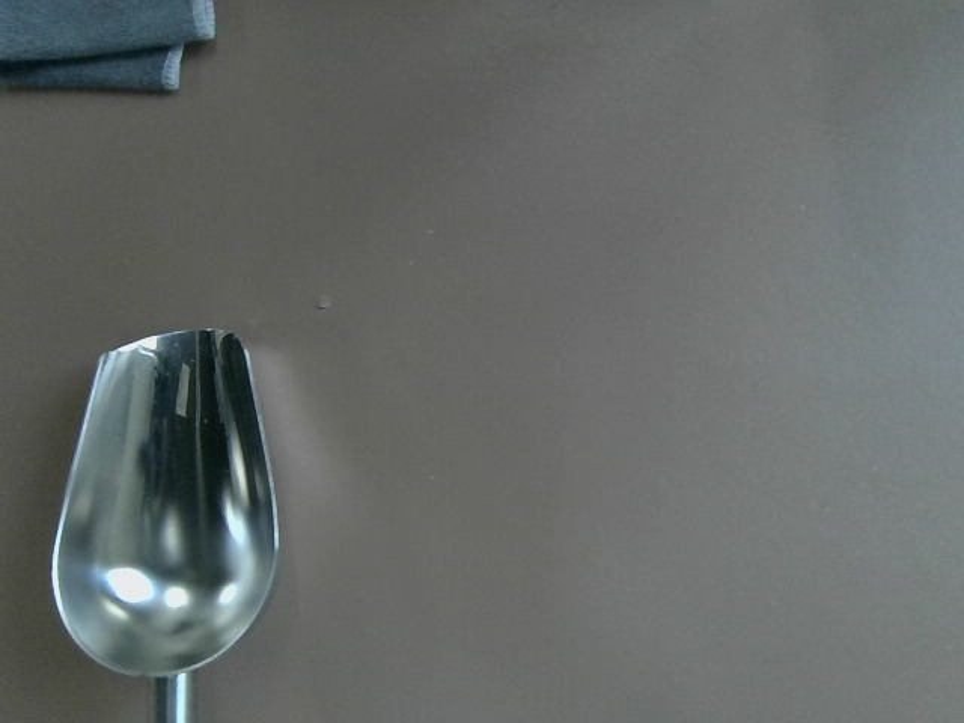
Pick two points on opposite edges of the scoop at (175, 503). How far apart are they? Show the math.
True size: about 14.9 cm
Edges: (141, 675), (210, 330)
Size in the image = sqrt((210 - 141)^2 + (675 - 330)^2) = 352 px
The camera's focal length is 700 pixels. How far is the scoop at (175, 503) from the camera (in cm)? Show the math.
Depth = focal length * true size / size in the image = 700 * 14.9 / 352 = 29.6 cm
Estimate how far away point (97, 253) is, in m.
0.336
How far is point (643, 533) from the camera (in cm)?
31.3
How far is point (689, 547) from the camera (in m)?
0.311
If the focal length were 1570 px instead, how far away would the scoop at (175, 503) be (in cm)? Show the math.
Depth = focal length * true size / size in the image = 1570 * 14.9 / 352 = 66.5 cm
